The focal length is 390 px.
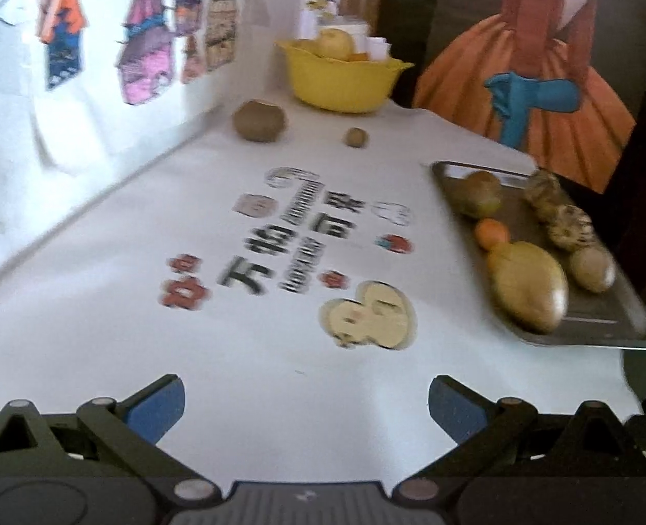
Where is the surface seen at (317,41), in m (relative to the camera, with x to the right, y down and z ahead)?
(-0.005, -0.321, 0.489)

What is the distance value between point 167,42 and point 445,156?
401mm

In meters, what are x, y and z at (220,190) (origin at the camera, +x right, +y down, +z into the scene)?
(-0.097, -0.070, 0.353)

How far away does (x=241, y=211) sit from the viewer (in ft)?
1.09

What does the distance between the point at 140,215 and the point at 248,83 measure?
0.33 meters

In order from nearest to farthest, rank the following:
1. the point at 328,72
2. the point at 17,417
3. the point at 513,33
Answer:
the point at 17,417
the point at 328,72
the point at 513,33

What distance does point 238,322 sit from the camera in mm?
232

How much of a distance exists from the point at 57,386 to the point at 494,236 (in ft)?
1.20

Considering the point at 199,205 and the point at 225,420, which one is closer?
the point at 225,420

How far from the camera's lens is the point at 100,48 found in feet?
0.79

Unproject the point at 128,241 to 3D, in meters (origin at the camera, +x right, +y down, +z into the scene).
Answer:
(-0.152, -0.019, 0.273)

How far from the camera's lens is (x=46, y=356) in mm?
180

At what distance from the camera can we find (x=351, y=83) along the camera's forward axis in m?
0.53

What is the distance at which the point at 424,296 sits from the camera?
283 mm

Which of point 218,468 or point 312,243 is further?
point 312,243

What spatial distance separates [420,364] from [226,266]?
150 millimetres

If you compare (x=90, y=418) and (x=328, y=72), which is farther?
(x=328, y=72)

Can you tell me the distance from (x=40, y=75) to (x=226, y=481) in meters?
0.29

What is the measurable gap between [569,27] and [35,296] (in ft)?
3.57

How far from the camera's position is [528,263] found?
0.25 m

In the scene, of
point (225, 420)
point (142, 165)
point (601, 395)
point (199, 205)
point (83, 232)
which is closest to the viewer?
point (225, 420)

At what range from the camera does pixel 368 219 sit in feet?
1.17

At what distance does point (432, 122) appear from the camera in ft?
2.15
